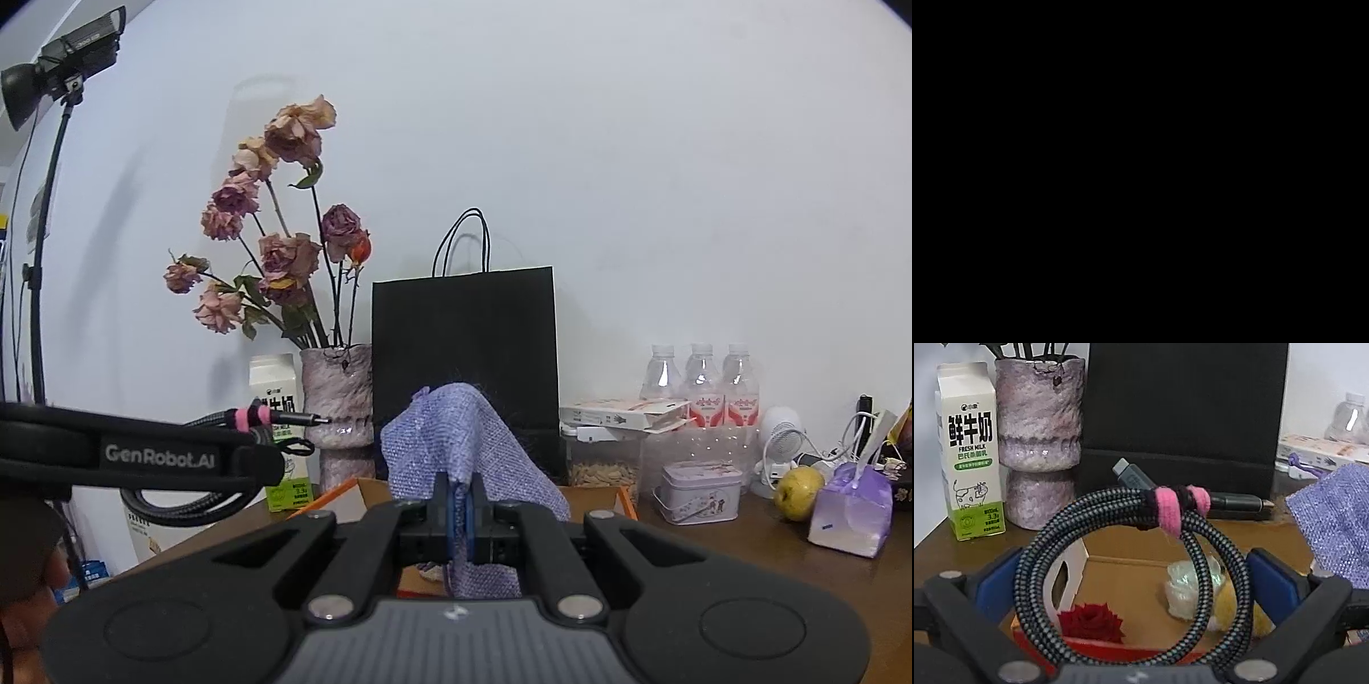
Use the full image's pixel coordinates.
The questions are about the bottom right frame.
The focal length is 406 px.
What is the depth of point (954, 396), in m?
0.466
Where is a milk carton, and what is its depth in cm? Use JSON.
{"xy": [972, 454], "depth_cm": 49.3}
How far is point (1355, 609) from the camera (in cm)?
8.4
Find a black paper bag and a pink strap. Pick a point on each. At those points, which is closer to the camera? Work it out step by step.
Black paper bag: at (1184, 392), depth ≈ 50.4 cm
Pink strap: at (1169, 509), depth ≈ 15.6 cm
Comparison: 15.6 < 50.4
Answer: pink strap
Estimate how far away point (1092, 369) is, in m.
0.503
